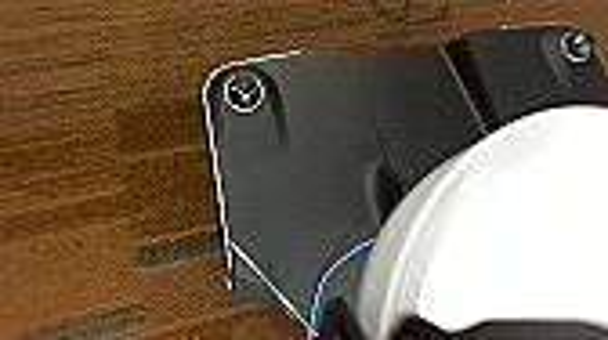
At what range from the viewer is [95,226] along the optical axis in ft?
2.106

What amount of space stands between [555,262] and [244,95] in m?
0.385

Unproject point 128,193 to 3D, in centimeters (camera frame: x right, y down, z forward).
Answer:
(-34.5, 4.6, 64.5)

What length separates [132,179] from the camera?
65.4 centimetres

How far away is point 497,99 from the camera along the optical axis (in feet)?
1.648

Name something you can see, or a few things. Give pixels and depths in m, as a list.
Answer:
- white bowl [508,236]: 0.140 m

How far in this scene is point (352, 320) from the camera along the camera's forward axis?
0.103m

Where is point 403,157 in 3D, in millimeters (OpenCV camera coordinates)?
(148, -19, 488)

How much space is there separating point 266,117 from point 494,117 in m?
0.345

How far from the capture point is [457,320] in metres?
0.134

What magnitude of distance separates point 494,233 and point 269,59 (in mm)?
416

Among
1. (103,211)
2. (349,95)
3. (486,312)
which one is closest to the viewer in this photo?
(486,312)

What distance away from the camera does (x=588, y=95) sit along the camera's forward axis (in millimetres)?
521

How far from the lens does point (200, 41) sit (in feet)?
2.418

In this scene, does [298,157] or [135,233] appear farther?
[135,233]

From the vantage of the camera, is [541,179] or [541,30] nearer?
[541,179]

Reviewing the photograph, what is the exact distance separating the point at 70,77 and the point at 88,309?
1.571 feet

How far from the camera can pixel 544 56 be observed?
53.4cm
